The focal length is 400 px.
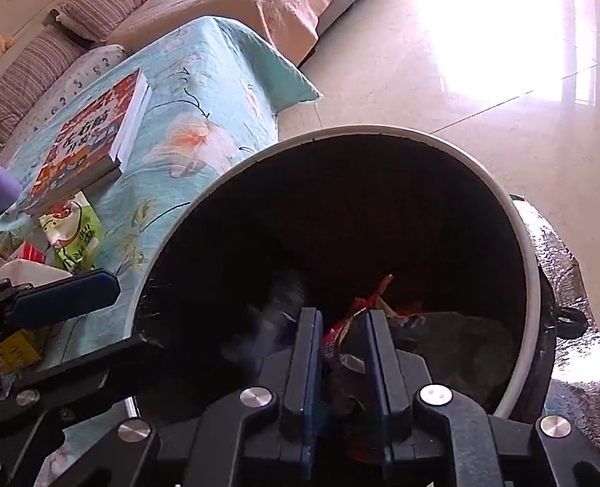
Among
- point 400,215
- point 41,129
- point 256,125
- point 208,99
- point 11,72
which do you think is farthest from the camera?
point 11,72

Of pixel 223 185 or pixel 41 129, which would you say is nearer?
pixel 223 185

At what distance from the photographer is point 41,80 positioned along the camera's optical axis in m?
1.68

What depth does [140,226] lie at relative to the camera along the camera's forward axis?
0.28 metres

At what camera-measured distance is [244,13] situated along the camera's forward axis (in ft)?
3.56

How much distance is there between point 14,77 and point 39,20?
0.52 metres

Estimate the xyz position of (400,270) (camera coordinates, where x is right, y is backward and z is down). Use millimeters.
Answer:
(63, -244, 17)

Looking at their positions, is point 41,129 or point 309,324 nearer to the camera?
point 309,324

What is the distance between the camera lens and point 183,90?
41.1 centimetres

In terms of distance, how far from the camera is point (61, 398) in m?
0.09

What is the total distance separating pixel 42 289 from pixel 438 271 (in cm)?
20.9

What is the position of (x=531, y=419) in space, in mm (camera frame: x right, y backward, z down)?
(79, -112, 63)

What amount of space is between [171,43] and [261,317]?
49.5 cm

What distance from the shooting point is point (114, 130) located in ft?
1.24

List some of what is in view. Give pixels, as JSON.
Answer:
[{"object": "red snack bag", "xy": [334, 341]}]

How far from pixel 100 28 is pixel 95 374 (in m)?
2.25

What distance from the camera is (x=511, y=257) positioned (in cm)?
14.2

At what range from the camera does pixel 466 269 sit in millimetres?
191
